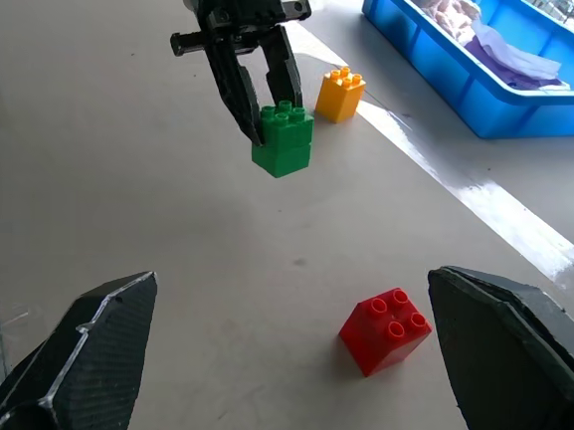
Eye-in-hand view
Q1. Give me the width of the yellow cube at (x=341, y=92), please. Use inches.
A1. Approximately 1.5in

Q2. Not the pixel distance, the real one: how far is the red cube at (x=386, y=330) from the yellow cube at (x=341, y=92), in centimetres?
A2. Approximately 23.9cm

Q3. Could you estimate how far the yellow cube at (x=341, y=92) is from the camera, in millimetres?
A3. Approximately 352mm

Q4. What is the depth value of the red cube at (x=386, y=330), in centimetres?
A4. Approximately 20.0cm

